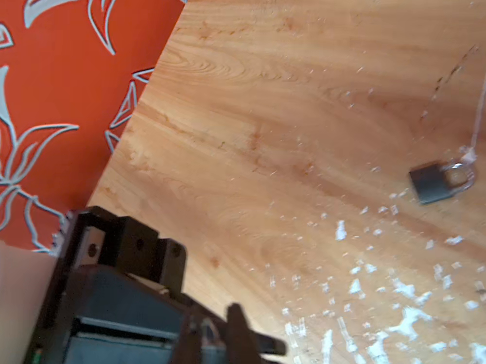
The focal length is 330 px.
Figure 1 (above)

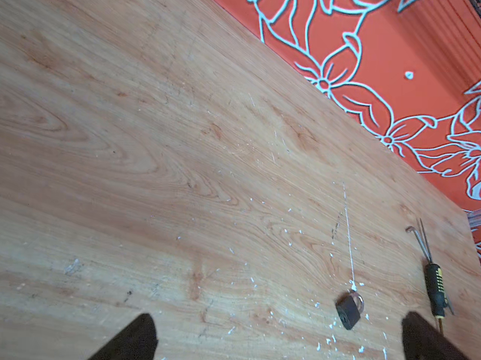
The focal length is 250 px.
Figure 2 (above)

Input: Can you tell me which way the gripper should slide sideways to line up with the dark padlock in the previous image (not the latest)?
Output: right
